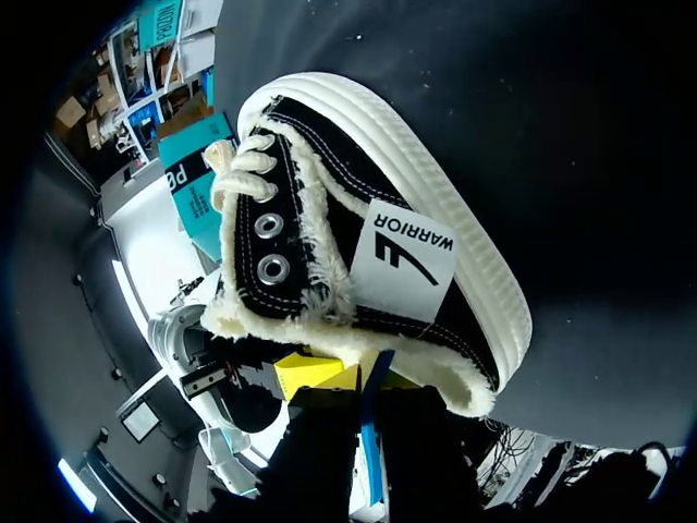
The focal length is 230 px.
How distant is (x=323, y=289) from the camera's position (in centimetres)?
7.8

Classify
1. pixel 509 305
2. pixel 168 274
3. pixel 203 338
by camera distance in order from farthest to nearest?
1. pixel 168 274
2. pixel 203 338
3. pixel 509 305

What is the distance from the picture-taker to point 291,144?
0.092m

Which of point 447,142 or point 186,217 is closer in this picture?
point 447,142

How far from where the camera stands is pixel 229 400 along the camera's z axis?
0.147 m

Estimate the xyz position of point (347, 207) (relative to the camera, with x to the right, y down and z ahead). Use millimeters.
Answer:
(-6, -28, 89)

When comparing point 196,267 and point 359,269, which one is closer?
point 359,269

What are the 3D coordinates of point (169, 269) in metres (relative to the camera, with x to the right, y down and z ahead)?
(-2.256, -0.089, 1.960)

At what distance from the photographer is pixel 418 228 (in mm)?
86

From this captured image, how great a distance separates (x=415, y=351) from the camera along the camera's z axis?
8.5cm

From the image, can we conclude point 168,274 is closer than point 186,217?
No

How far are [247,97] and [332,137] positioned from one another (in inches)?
9.61

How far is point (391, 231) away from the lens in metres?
0.086

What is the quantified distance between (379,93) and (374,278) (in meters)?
0.099

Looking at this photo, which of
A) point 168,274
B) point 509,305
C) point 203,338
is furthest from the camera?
point 168,274

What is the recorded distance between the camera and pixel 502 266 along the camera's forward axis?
0.294ft

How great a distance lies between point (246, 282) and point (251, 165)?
2.31 inches

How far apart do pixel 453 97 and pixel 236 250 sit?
0.109 metres

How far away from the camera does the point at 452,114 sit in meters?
0.076

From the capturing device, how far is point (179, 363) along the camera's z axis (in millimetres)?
170

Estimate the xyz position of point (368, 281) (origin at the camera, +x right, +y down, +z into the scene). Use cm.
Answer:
(0.2, 0.2, 8.4)

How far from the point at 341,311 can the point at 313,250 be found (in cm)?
2.4

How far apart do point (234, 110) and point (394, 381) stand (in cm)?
42.5
